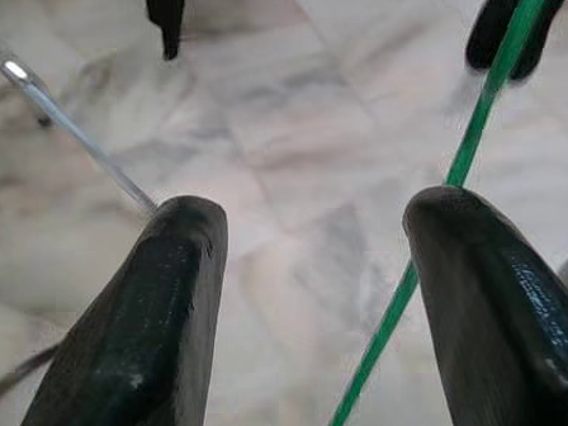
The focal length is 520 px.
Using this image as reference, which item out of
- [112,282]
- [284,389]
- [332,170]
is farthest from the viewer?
[332,170]

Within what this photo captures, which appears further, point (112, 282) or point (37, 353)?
point (37, 353)

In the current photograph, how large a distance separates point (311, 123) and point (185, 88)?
0.31 m

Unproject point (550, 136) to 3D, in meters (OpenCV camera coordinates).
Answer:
(0.510, -0.147, 0.975)

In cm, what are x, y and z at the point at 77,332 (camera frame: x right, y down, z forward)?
(-2.5, 1.5, 6.3)

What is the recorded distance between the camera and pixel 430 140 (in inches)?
39.53

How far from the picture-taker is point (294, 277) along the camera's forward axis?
3.017 ft

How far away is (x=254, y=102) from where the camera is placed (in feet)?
3.65

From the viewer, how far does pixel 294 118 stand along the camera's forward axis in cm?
107.5

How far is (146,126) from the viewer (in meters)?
1.12

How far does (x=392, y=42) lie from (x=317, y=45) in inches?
6.63

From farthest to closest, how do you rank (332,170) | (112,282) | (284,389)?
(332,170), (284,389), (112,282)

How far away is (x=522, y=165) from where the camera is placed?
0.95 meters

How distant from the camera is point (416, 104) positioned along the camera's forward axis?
104.8 cm

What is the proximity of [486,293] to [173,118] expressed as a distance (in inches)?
43.63

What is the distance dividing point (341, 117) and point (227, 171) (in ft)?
0.85

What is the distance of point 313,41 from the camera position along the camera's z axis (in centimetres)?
117.7

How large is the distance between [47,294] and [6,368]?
136 millimetres

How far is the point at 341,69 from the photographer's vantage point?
112.3 cm

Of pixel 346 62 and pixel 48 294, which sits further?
pixel 346 62

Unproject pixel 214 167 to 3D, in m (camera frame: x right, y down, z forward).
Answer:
(-0.139, -0.092, 1.043)

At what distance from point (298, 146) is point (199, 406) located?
3.213 ft
